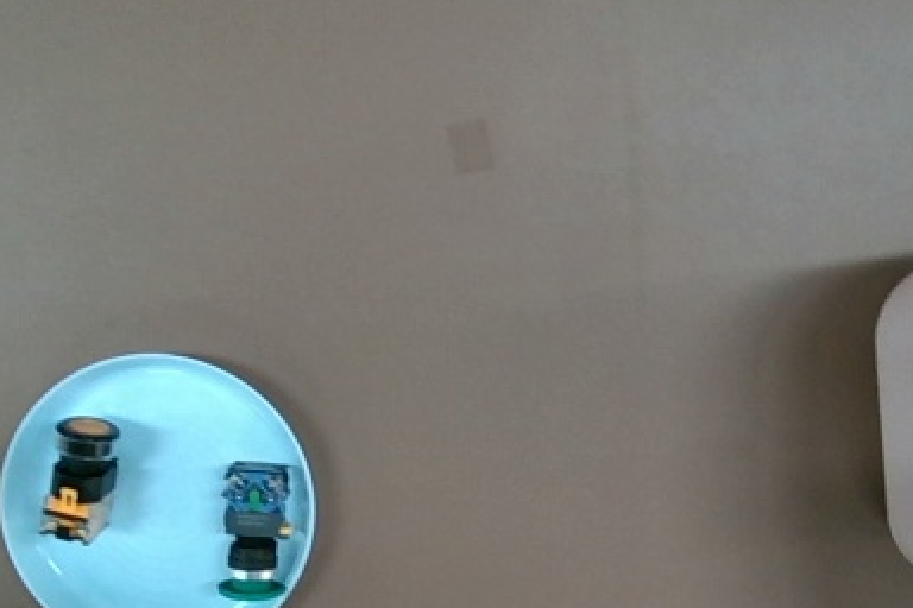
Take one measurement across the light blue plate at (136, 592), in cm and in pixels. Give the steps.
Real size ≈ 18.5 cm
Opposite edges: (1, 505), (312, 505)
Size in the image = 312 - 1 = 311 px
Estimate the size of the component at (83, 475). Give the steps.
Real size ≈ 7.3 cm
Opposite edges: (71, 541), (94, 417)
Size in the image = √((94 - 71)² + (541 - 417)²) = 126 px
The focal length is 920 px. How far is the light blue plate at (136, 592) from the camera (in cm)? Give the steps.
Distance from the camera = focal length · real size / size in the image = 920 · 18.5 / 311 = 54.7 cm
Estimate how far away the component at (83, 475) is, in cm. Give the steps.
Distance from the camera = focal length · real size / size in the image = 920 · 7.3 / 126 = 53.3 cm
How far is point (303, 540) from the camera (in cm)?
55.4
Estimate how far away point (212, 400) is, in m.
0.552
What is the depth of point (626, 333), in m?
0.553
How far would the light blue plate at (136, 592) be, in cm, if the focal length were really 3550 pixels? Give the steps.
Distance from the camera = focal length · real size / size in the image = 3550 · 18.5 / 311 = 211.2 cm
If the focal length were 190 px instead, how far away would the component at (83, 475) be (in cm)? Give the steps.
Distance from the camera = focal length · real size / size in the image = 190 · 7.3 / 126 = 11.0 cm
